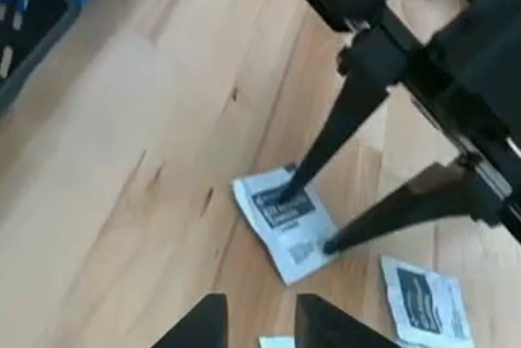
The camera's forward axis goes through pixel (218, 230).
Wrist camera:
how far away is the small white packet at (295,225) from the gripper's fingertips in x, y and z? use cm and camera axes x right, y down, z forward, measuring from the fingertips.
(3.0, -2.1, 15.7)
